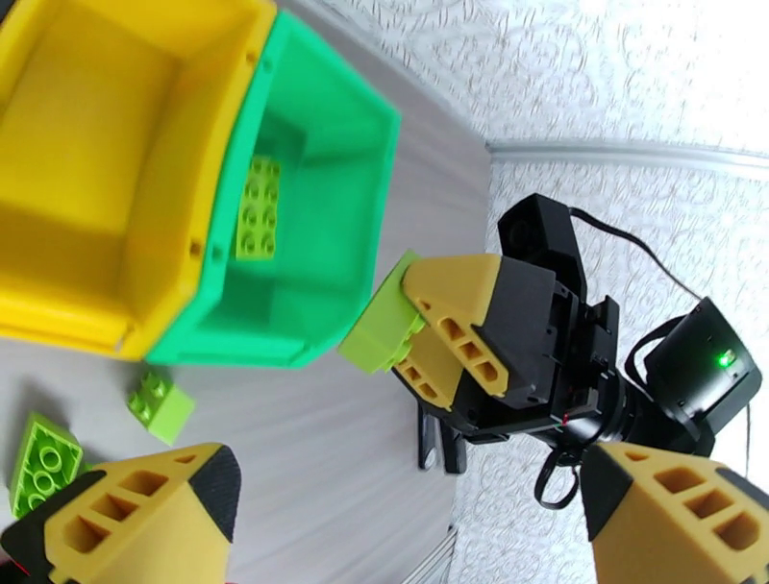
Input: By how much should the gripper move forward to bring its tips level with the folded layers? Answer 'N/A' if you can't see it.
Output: N/A
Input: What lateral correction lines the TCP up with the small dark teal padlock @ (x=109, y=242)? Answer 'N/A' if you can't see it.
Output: N/A
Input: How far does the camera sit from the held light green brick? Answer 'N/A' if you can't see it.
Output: 16.4 cm
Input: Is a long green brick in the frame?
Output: yes
